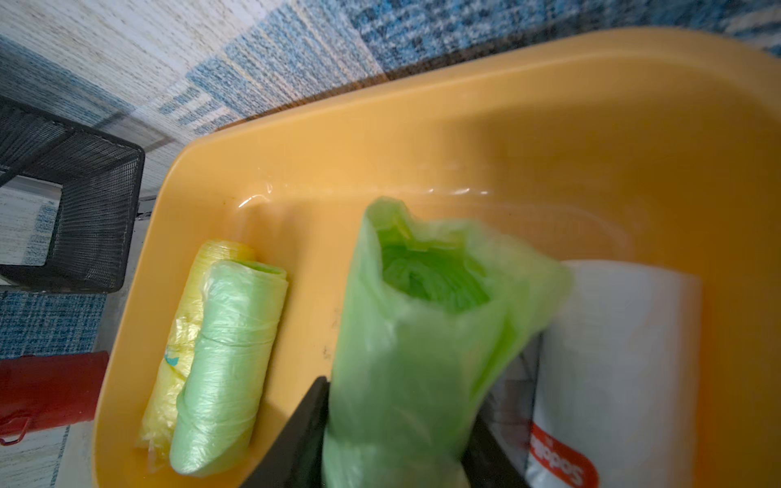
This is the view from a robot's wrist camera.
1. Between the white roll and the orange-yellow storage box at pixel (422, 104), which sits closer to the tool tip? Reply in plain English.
From the fingertips, the nearer of the white roll and the orange-yellow storage box is the white roll.
